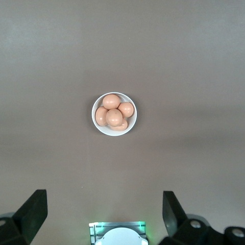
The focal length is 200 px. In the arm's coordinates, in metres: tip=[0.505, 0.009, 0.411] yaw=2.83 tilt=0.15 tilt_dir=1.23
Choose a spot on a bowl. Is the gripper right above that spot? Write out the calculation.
Bowl: at (114, 114)
Going straight down, the gripper lands at: (114, 109)
Error right in the image ≈ -0.002 m
Error up in the image ≈ -0.011 m
Image right, in the arm's axes = (cos(yaw), sin(yaw)) = (cos(2.83), sin(2.83)) = (-0.952, 0.307)
Image up, in the arm's axes = (-sin(yaw), cos(yaw)) = (-0.307, -0.952)
Move = error right * image right + error up * image up = -0.002 * (-0.952, 0.307) + (-0.011) * (-0.307, -0.952) = (0.005, 0.010) m
New position = tip + move = (0.505, 0.009) + (0.005, 0.010) = (0.510, 0.019) m
Length of the move = sqrt(0.005^2 + 0.010^2) = 0.011 m
Lined up (within 0.02 m)? 0.011 < 0.02, so yes
